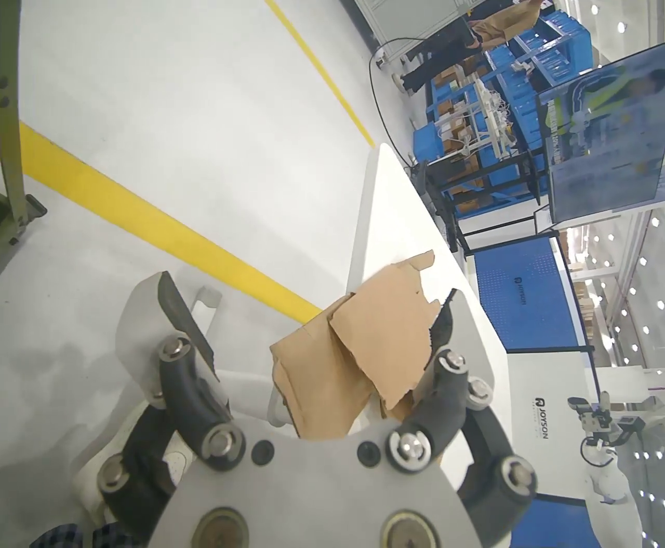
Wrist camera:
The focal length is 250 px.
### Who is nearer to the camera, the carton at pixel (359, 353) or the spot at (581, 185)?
the carton at pixel (359, 353)

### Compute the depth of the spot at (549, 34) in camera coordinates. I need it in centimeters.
286.9 cm

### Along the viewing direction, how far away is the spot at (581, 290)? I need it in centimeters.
341.0 cm

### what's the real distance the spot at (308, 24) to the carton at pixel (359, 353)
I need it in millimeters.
2138 mm

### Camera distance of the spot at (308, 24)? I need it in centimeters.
148.9 cm

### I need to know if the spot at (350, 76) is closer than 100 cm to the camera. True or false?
false

